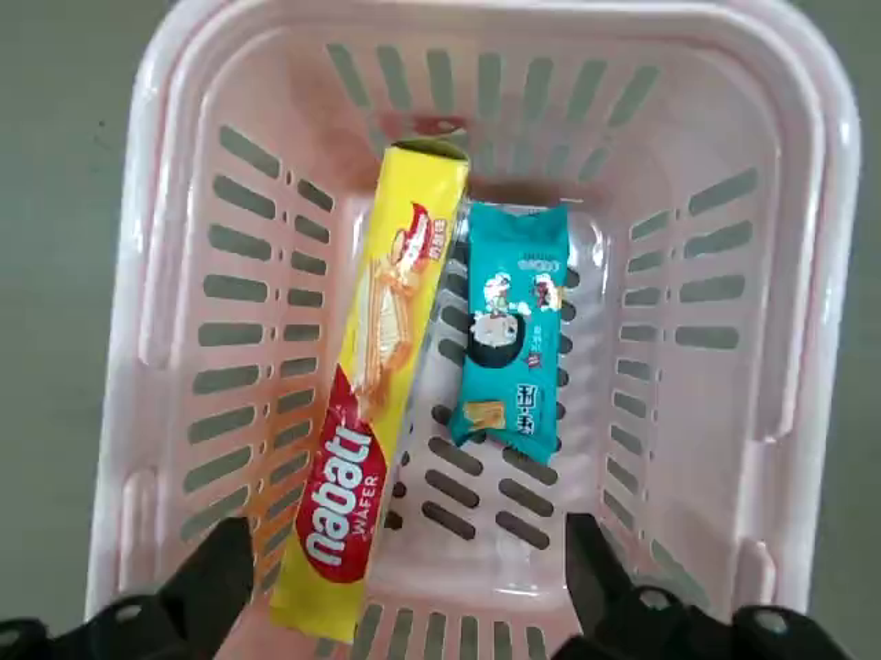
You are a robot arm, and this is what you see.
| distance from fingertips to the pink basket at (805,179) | 0.143 m. |
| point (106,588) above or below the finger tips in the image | Below. |
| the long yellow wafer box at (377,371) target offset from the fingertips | Left 0.016 m / up 0.034 m / forward 0.051 m. |
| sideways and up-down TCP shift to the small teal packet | Right 0.043 m / up 0.045 m. |
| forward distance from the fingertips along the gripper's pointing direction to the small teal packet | 0.109 m. |
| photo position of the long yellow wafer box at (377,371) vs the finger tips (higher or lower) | Higher. |
